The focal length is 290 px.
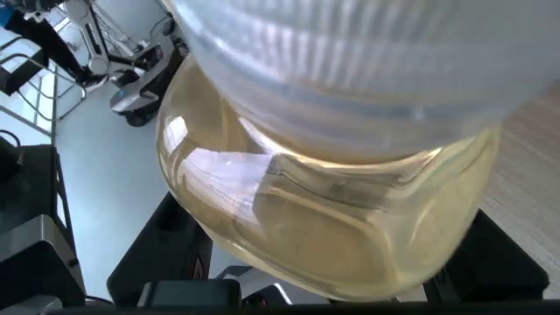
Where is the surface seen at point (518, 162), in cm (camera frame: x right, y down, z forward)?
(24.8, 0.5, 29.2)

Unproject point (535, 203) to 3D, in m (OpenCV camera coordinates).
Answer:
(0.243, 0.044, 0.268)

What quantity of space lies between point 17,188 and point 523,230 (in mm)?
654

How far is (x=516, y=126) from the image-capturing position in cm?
31.2

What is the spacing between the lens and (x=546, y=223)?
0.839ft

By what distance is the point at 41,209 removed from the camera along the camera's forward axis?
0.409m

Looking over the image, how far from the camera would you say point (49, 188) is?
44.1 cm

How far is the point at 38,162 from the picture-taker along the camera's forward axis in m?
0.483

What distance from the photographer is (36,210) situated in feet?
1.337

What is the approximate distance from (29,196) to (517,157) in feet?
2.106

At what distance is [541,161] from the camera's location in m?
0.284

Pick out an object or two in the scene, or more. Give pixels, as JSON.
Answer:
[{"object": "bottle", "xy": [340, 210]}]

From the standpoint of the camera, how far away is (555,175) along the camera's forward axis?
273 mm
